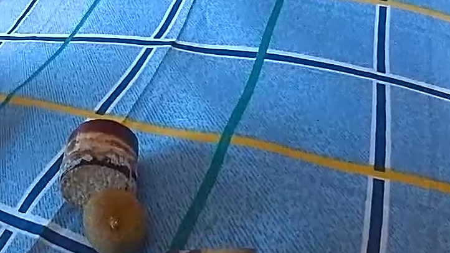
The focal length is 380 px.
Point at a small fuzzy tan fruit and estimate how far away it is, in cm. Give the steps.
Location: (114, 216)
Edge pixels: (83, 224), (145, 221)
Span in pixels = √((145 - 83)² + (224 - 221)²) = 62 px
Actual span ≈ 2.4 cm
Depth = focal length · actual span / span in pixels = 380 · 2.4 / 62 = 14.7 cm
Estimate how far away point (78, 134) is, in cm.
15.8
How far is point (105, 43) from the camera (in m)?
0.265
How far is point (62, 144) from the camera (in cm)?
19.9
